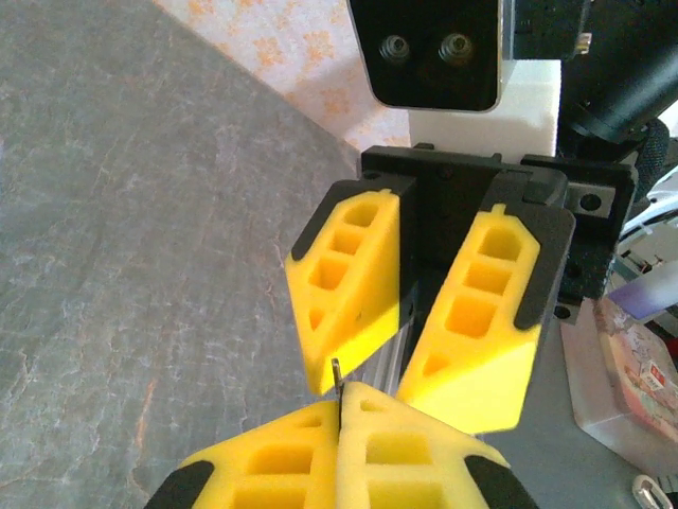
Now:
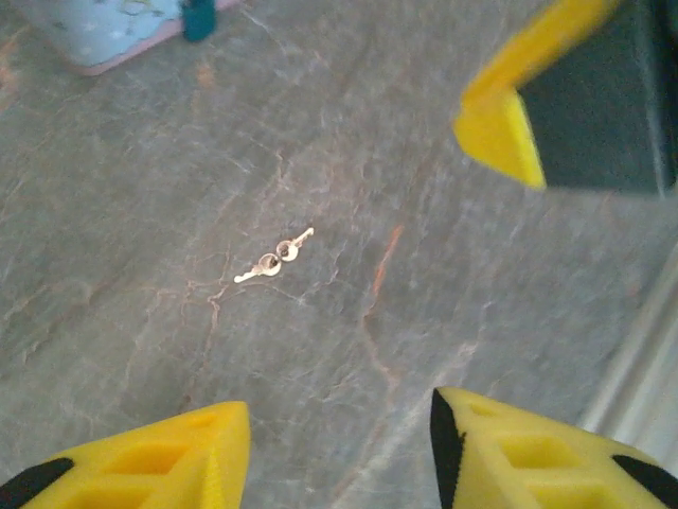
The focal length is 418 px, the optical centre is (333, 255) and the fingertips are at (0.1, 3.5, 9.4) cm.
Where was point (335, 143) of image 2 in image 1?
[80, 327]
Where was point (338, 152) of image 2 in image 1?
[84, 334]
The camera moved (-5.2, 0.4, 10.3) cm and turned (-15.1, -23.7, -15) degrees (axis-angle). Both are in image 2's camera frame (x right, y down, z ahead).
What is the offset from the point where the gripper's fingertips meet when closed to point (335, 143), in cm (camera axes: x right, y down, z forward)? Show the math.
Same point in image 1: (80, 327)
Lens distortion: small
With the camera's turn undone = (80, 327) rotated by (15.1, 23.7, 15) degrees = (281, 175)
Parallax in x = 281 − 335 = -54 px
Pixels from centre = 281 − 333 = -52 px
Depth = (focal length × move right − pixels from centre × move ahead) / parallax = (418 × (-5.2) − (-52) × 10.3) / (-54) = (-2173.6 − (-535.6)) / (-54) = -1638 / (-54) = 30.3 cm
Right of the camera = (x − centre x) × depth / focal length = (335 − 333) × 30.3 / 418 = 0.1 cm
Down from the camera = (y − centre y) × depth / focal length = (143 − 255) × 30.3 / 418 = -8.1 cm
From the fingertips = (right, down, depth) − fingertips = (0.1, -8.1, 30.3) − (0.1, 3.5, 9.4) = (0.0, -11.6, 20.9) cm
If I closed now, would that point be between the fingertips? no
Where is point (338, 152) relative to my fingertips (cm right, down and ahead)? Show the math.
Same point in image 1: (84, 334)
Lens distortion: small
With the camera's turn undone = (84, 334) rotated by (15.1, 23.7, 15) degrees = (283, 182)
Parallax in x = 283 − 338 = -55 px
Pixels from centre = 283 − 333 = -50 px
Depth = (focal length × move right − pixels from centre × move ahead) / parallax = (418 × (-5.2) − (-50) × 10.3) / (-55) = (-2173.6 − (-515)) / (-55) = -1658.6 / (-55) = 30.2 cm
Right of the camera = (x − centre x) × depth / focal length = (338 − 333) × 30.2 / 418 = 0.4 cm
Down from the camera = (y − centre y) × depth / focal length = (152 − 255) × 30.2 / 418 = -7.4 cm
From the fingertips = (right, down, depth) − fingertips = (0.4, -7.4, 30.2) − (0.1, 3.5, 9.4) = (0.3, -10.9, 20.8) cm
If I closed now, would that point be between the fingertips? no
